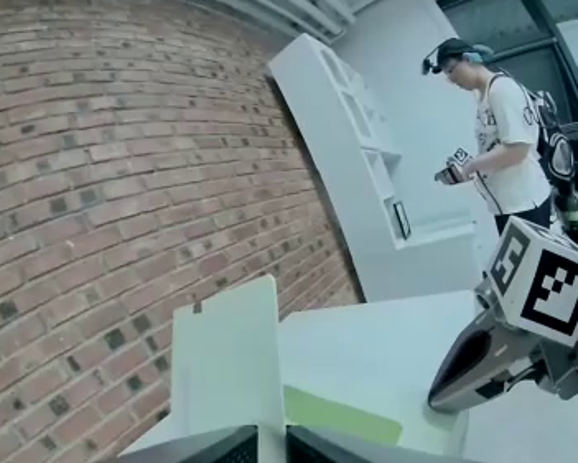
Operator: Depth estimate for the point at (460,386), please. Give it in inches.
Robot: Depth: 7.1 in.
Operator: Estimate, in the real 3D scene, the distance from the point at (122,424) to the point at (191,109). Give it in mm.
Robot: 1028 mm or so.
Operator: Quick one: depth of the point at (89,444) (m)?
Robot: 0.318 m from the camera.
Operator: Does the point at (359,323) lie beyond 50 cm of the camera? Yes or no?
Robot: Yes.
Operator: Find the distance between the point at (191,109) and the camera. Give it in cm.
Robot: Its depth is about 89.8 cm.
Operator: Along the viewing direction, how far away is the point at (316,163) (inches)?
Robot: The depth is 51.9 in.
